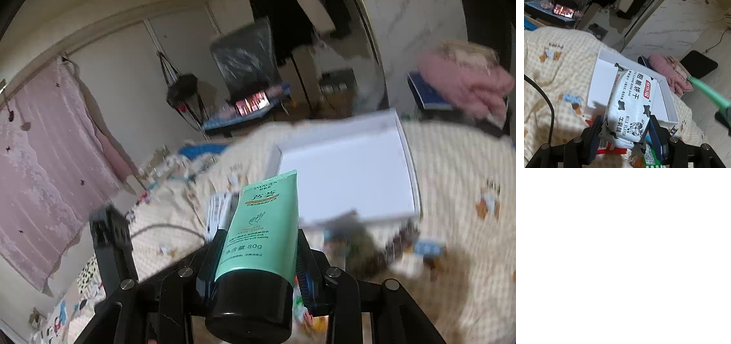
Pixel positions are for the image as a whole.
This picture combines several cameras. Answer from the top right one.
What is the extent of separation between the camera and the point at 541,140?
13.7 centimetres

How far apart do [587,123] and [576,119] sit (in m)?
0.024

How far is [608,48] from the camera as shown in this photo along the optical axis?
375 mm

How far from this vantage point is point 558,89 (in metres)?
0.241

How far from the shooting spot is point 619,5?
3.595ft

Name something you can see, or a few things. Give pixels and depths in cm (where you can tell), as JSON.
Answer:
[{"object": "biscuit packet", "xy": [628, 109], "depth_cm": 10.9}, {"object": "white box", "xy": [672, 120]}]

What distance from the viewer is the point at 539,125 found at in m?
0.155

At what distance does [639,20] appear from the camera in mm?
1426

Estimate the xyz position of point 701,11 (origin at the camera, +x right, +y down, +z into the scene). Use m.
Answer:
(0.983, -0.972, 1.030)

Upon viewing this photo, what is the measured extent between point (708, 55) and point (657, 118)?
1.097 meters

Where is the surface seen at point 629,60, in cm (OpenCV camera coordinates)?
(0.8, -7.5, 36.2)

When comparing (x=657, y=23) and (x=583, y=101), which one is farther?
(x=657, y=23)

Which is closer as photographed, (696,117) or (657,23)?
(696,117)

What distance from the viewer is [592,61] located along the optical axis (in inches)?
12.38

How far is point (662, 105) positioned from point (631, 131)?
0.293 meters

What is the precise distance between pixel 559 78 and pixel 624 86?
221mm

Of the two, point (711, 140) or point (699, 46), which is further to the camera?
point (699, 46)

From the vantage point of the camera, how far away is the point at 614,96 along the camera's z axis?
0.366 feet
